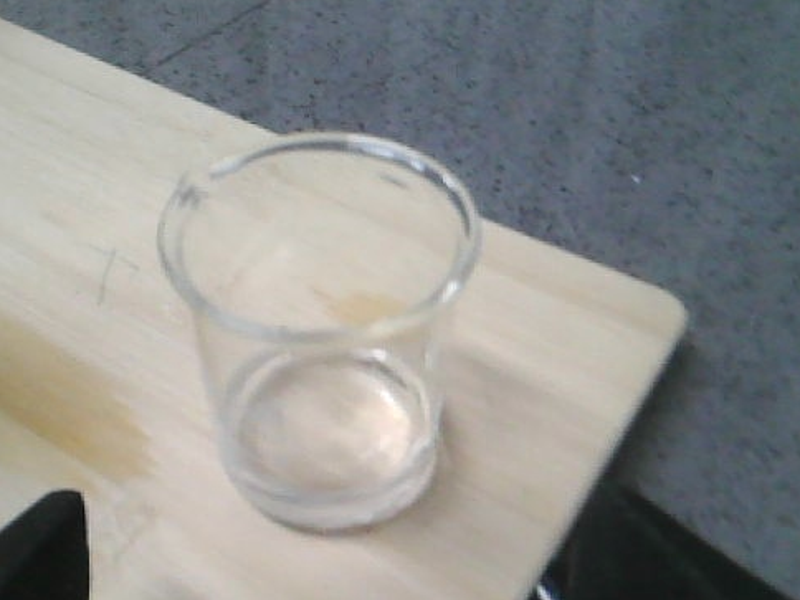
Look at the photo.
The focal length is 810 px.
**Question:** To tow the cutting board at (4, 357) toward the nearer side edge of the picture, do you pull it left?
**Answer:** yes

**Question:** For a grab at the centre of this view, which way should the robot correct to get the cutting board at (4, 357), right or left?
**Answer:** left

